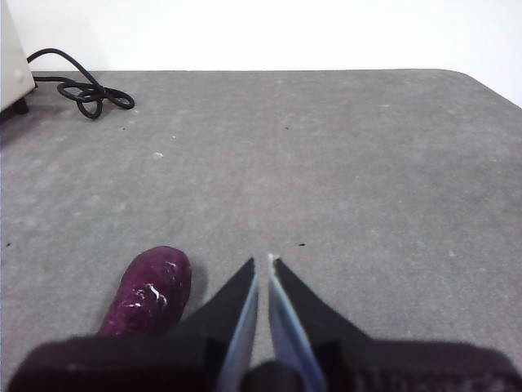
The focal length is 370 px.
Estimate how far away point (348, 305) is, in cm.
26.5
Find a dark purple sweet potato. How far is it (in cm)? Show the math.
Position in the image: (148, 289)
Edges: (120, 283), (182, 311)
Apparent span = sqrt((182 - 120)^2 + (311 - 283)^2) = 68 px
True span ≈ 4.3 cm
Distance from the camera = focal length * true span / apparent span = 370 * 4.3 / 68 = 23.4 cm
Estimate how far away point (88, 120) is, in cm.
53.7
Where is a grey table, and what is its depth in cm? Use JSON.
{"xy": [342, 156], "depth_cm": 45.0}
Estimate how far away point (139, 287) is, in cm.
22.2
